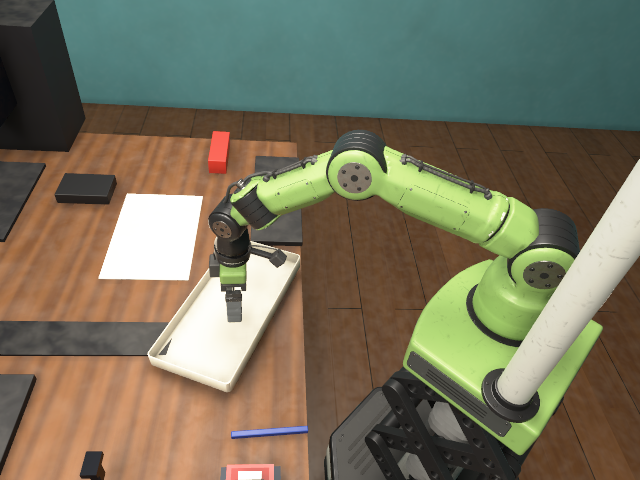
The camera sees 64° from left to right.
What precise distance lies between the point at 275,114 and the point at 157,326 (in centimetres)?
225.1

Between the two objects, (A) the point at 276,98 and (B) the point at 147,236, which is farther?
(A) the point at 276,98

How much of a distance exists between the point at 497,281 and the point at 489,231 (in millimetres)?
128

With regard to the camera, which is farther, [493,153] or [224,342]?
[493,153]

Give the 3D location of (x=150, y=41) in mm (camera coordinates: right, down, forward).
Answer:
(-924, -1083, 2776)

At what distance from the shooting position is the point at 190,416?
3.087ft

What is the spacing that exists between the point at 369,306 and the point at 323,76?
1.515 m

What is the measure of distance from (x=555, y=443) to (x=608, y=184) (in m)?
1.739

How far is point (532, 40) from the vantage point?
9.475 ft

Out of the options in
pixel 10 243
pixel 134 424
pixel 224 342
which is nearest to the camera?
pixel 134 424

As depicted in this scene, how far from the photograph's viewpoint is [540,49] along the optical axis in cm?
292.8

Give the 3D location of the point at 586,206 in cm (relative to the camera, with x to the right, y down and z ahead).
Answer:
(142.9, -18.0, 273.0)

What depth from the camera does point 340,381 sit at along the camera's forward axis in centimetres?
185.0

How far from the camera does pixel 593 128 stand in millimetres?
3331

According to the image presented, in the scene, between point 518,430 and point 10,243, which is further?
point 10,243

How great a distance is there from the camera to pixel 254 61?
113.67 inches

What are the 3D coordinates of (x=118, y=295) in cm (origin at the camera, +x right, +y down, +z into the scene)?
(-44.4, 12.2, 112.2)

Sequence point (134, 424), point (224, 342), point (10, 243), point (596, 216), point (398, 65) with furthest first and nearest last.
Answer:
1. point (398, 65)
2. point (596, 216)
3. point (10, 243)
4. point (224, 342)
5. point (134, 424)

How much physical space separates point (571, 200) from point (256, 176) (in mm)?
2419

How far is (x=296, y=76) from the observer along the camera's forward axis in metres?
2.965

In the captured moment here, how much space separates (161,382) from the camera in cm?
98.4

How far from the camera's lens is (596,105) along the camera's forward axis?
3.210 m

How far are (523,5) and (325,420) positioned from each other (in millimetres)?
2393
